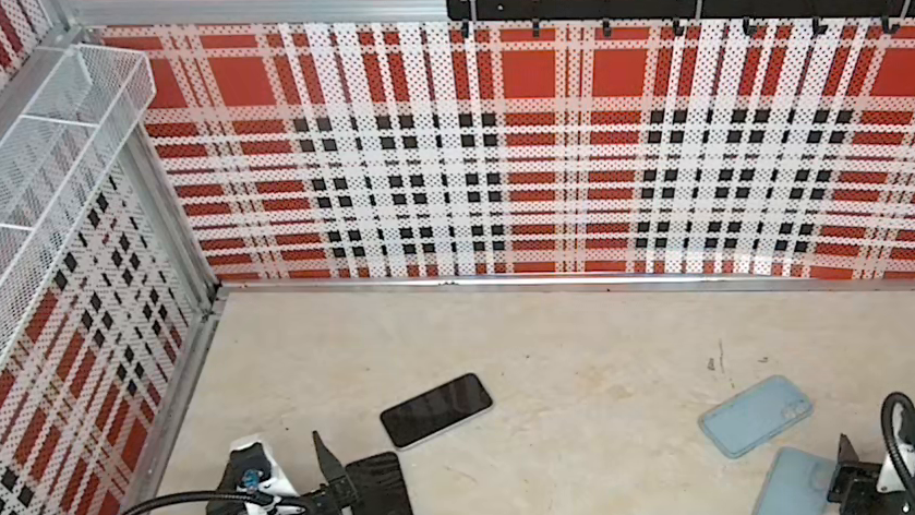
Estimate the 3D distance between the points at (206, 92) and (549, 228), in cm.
50.5
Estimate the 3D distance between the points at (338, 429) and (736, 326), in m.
0.597
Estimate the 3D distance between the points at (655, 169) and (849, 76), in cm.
27.5
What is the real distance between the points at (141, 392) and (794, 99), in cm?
97.0
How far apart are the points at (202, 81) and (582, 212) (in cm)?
54.1
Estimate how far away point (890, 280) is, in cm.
126.0
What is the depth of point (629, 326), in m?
1.203
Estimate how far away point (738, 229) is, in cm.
123.0
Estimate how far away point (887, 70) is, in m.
1.010
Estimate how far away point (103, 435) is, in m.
1.011
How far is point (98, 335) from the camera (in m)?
1.003
